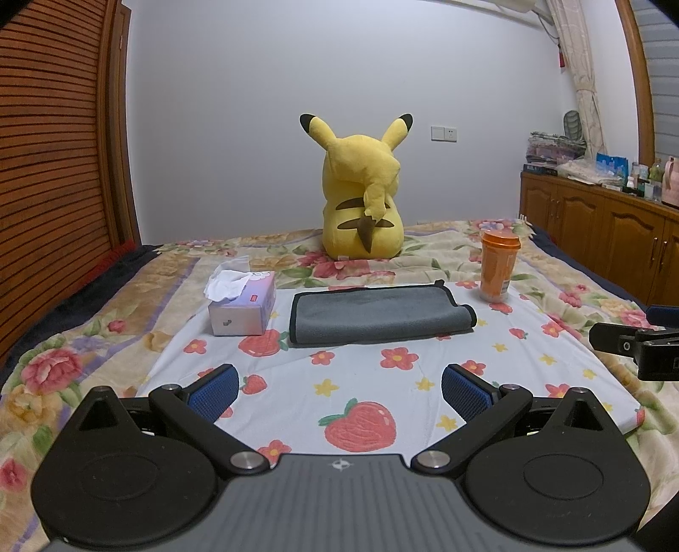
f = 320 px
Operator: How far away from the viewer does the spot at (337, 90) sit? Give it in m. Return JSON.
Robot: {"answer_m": 1.55}
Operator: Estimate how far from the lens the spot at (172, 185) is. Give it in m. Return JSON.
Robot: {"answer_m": 1.67}
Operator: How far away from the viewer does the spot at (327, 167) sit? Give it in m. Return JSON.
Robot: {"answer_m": 0.84}
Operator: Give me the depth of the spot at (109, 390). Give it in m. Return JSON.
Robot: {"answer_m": 0.08}
